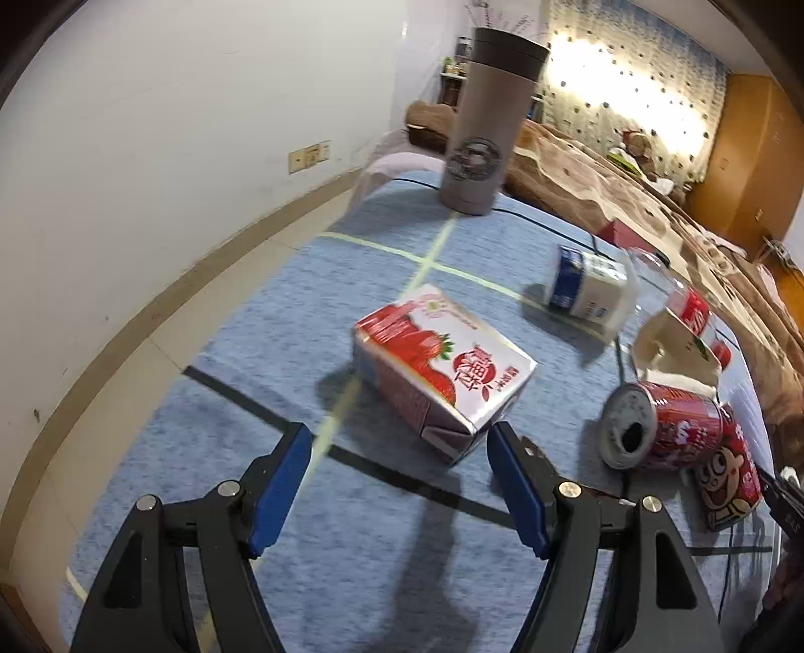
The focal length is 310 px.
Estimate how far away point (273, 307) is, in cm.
17.8
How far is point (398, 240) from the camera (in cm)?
23.8
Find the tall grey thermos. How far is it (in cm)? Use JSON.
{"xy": [483, 126], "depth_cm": 22.0}
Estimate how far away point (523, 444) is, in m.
0.093
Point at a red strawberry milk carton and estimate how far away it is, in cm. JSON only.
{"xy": [442, 367], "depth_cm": 12.4}
